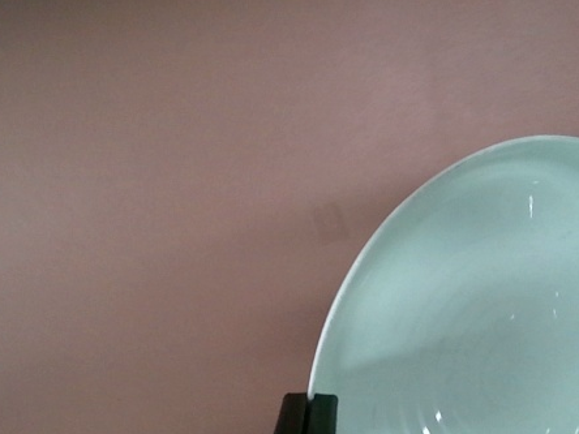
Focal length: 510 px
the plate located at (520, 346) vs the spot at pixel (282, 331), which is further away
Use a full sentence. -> Between the plate located at (520, 346) and the spot at pixel (282, 331), the more distant from the lens is the spot at pixel (282, 331).
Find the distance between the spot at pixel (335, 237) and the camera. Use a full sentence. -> The z-distance from the camera to the spot at pixel (335, 237) is 37.1 centimetres.
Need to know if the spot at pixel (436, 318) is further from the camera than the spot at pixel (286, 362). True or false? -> false
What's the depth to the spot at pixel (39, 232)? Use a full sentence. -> The spot at pixel (39, 232) is at a depth of 45.1 centimetres.
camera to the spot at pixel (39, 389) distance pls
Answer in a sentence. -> The distance from the camera to the spot at pixel (39, 389) comes out to 47.9 centimetres.
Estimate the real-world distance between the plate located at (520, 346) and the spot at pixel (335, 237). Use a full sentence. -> From the plate located at (520, 346) to the spot at pixel (335, 237) it is 20.9 centimetres.
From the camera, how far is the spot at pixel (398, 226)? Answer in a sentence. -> The distance from the camera to the spot at pixel (398, 226) comes out to 15.3 centimetres.
